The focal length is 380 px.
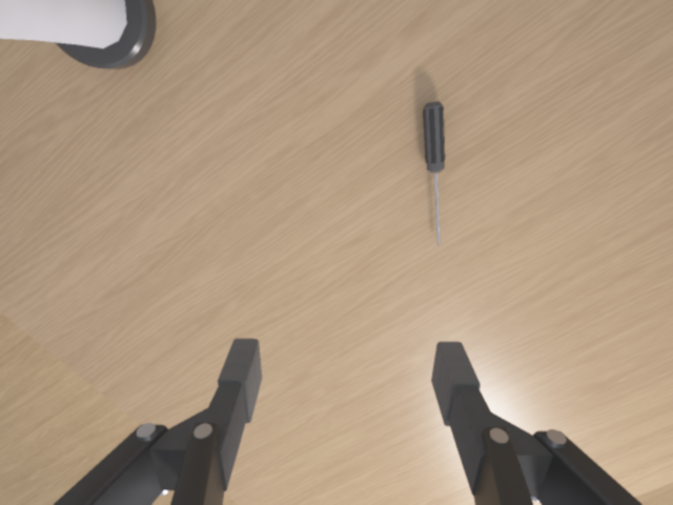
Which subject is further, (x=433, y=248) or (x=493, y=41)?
(x=433, y=248)

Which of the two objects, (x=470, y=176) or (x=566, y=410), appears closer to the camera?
(x=470, y=176)

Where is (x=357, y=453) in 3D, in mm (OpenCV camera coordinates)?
(29, 286, 536)

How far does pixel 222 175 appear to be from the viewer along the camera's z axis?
1.245 feet

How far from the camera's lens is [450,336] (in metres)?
0.457

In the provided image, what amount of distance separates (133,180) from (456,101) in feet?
1.072

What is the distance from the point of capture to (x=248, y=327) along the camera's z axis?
17.78 inches

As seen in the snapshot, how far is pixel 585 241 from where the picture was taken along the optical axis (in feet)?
1.341

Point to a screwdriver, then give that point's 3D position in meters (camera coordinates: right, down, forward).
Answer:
[434,146], at (0.091, -0.098, 0.351)

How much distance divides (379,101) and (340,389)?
0.349 meters

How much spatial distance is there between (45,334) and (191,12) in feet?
1.316

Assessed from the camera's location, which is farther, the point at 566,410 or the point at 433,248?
the point at 566,410

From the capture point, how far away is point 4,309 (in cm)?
44.1

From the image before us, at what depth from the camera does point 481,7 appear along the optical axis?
32.3 centimetres

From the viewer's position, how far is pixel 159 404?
49.9cm

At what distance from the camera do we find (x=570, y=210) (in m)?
0.395

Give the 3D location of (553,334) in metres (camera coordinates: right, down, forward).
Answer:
(0.263, 0.099, 0.456)

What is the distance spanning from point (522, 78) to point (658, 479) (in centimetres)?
62.0
